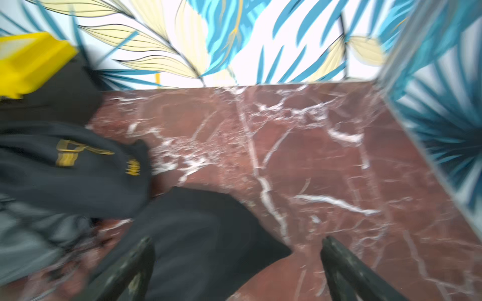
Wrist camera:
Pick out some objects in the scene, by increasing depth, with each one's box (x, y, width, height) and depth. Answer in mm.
black cloth: [93, 187, 198, 114], 204 mm
black fabric bag: [0, 121, 151, 97], 225 mm

